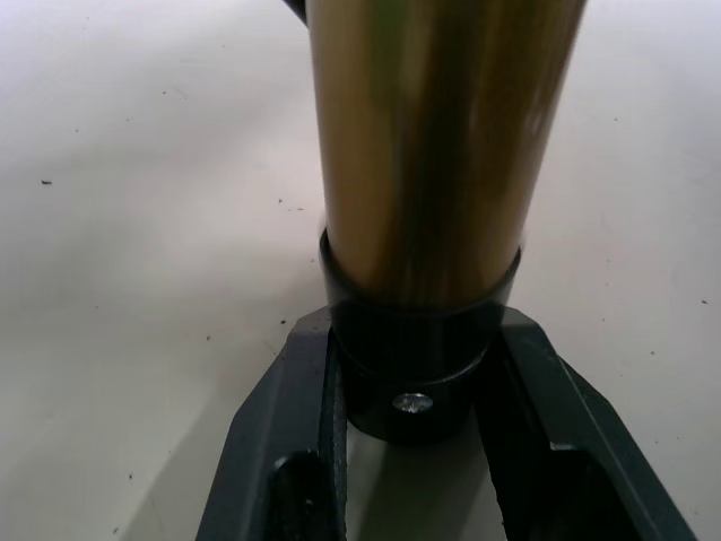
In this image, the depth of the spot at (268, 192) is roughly 130 millimetres.
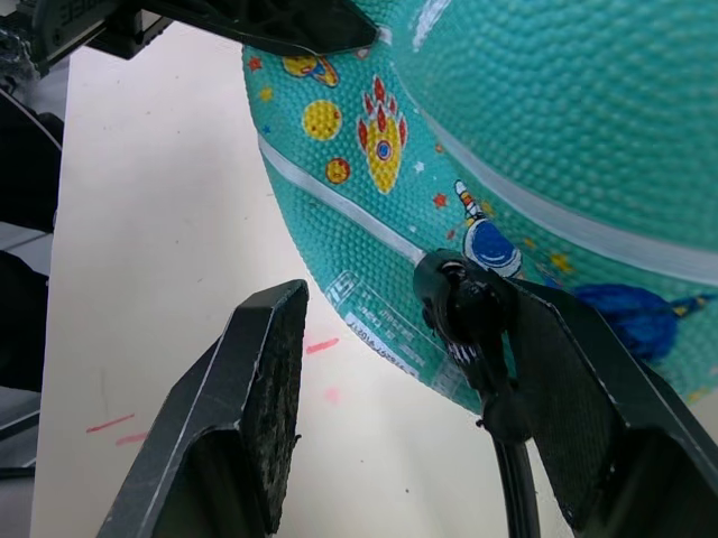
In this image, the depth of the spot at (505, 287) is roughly 89 millimetres.
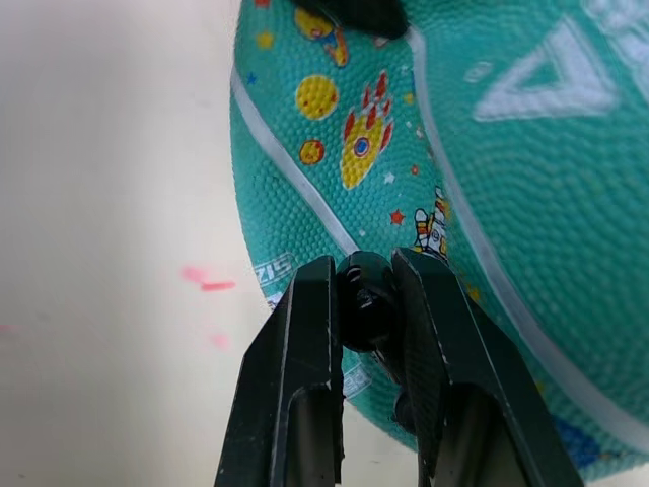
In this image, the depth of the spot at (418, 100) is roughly 116 millimetres.
